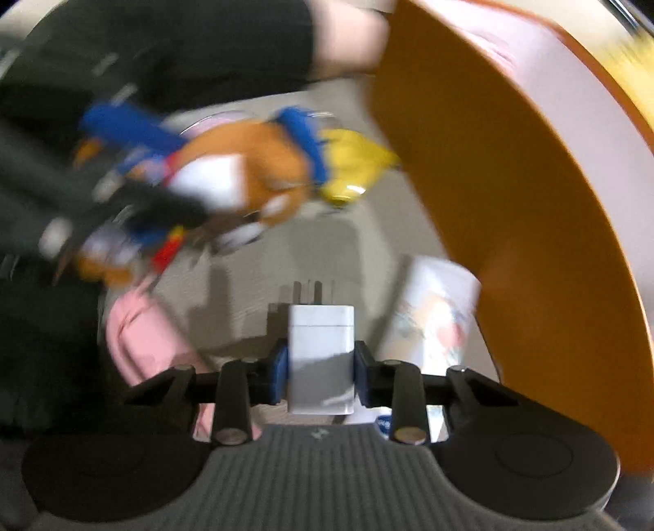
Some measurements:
Q: Determine the distance from the point at x=402, y=193 to the point at x=527, y=116. Give it in millimetres.
A: The estimated distance from the point at x=527, y=116 to the point at x=402, y=193 is 115mm.
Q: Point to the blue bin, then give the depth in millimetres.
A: I can't spot any blue bin.
Q: Is a white plug charger visible?
A: Yes.
